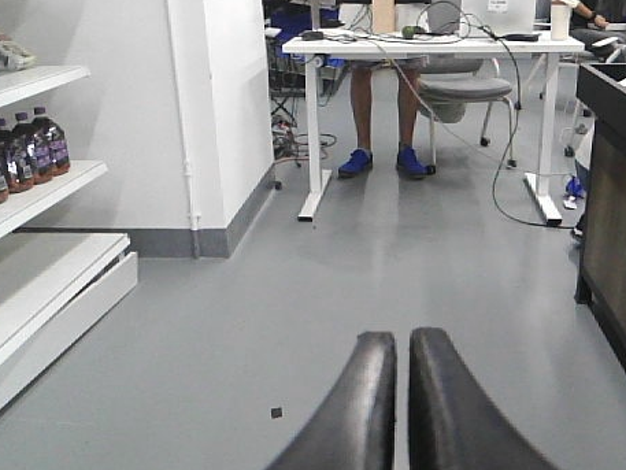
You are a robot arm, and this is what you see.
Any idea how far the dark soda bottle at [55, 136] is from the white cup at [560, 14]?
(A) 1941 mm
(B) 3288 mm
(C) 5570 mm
A
